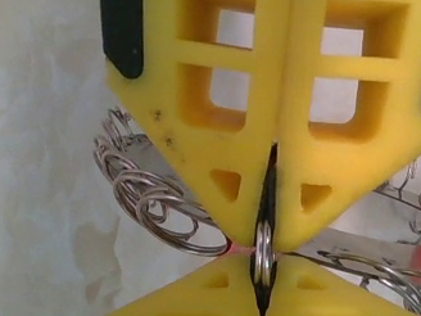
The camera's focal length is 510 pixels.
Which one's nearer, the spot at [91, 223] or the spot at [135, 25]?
the spot at [135, 25]

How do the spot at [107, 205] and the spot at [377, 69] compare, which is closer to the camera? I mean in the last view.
the spot at [377, 69]

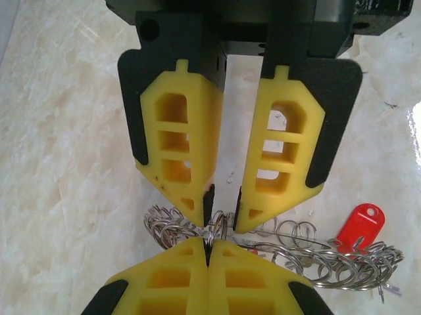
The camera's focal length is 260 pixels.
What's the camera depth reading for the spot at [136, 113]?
8.4cm

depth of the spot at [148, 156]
9.1cm

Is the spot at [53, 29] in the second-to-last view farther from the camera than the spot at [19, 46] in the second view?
no

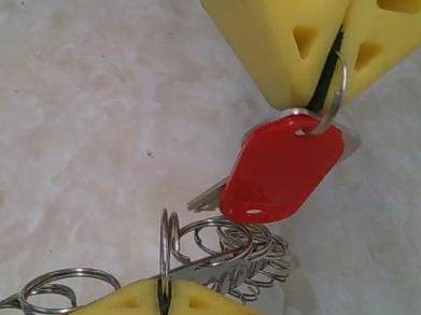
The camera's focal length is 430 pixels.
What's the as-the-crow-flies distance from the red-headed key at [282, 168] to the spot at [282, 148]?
0.6cm

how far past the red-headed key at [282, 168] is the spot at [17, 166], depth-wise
14.1cm

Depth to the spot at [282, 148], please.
9.4cm

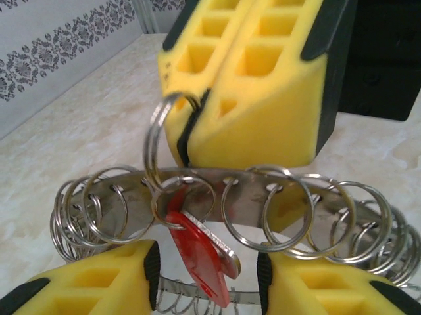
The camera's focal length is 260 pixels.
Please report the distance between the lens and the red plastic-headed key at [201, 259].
8.3cm

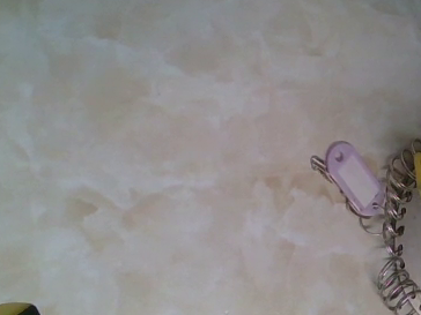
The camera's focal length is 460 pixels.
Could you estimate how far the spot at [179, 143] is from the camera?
22.5cm

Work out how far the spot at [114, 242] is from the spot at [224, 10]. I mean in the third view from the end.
17.9cm

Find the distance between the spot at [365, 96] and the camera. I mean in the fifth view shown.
26.1cm

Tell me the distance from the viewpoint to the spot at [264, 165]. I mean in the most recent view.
24.0cm

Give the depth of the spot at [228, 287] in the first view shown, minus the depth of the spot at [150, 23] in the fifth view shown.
-13.6cm

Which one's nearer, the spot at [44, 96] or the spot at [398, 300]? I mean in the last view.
the spot at [44, 96]

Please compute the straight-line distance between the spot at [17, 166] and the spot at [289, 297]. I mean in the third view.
18.5cm

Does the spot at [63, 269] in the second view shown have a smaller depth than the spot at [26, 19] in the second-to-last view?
yes

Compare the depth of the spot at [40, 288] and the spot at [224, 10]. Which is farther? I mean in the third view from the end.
the spot at [40, 288]

